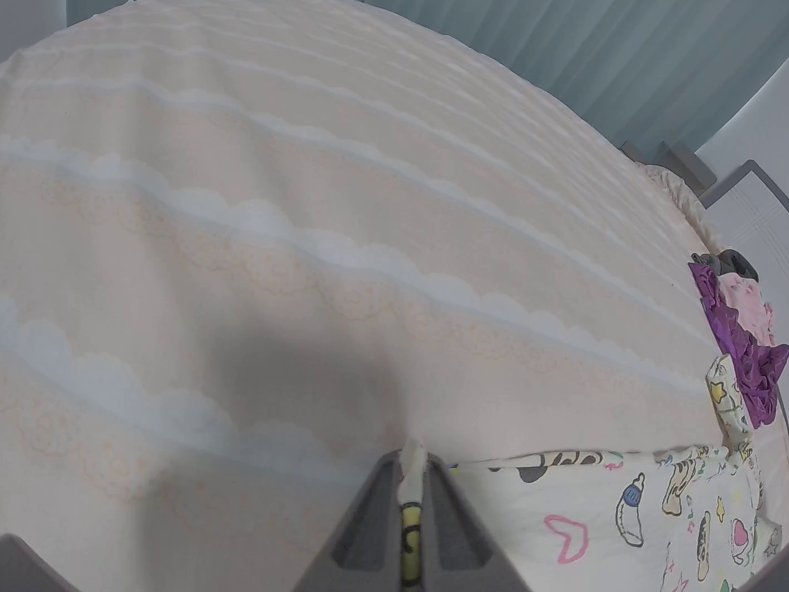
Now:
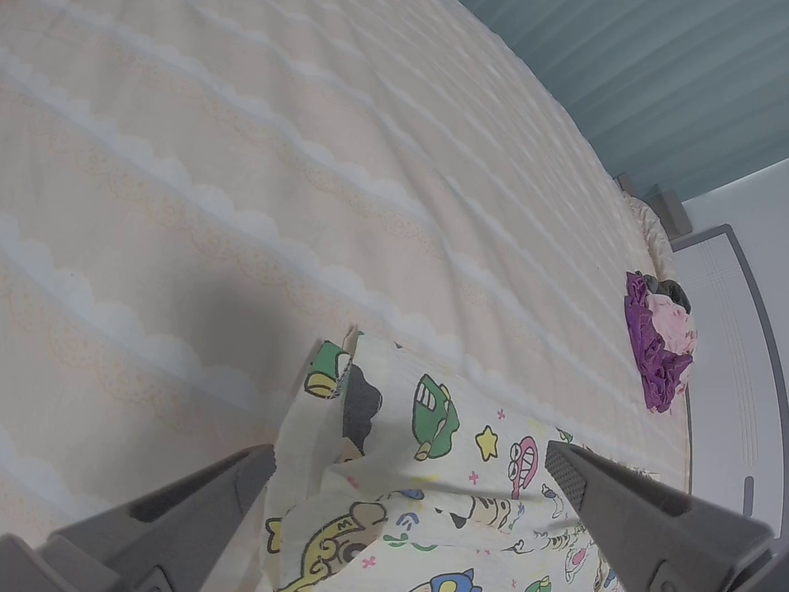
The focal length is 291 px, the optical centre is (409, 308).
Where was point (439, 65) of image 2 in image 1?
[377, 74]
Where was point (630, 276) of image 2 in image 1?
[693, 267]
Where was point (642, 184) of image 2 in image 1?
[648, 147]
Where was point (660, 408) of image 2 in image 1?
[767, 421]
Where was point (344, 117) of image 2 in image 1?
[158, 238]
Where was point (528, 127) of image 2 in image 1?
[524, 122]
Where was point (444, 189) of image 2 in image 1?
[428, 310]
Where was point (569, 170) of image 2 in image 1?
[588, 162]
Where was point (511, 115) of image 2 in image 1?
[500, 114]
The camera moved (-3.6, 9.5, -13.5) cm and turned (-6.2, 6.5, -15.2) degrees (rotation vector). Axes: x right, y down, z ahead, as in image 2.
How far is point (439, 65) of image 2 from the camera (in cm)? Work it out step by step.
Match in image 1: (377, 74)
Lens distortion: too large to triangulate
Depth ≈ 34.6 cm
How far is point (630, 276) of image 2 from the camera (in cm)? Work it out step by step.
Match in image 1: (693, 267)
Lens distortion: too large to triangulate
Depth ≈ 61.7 cm
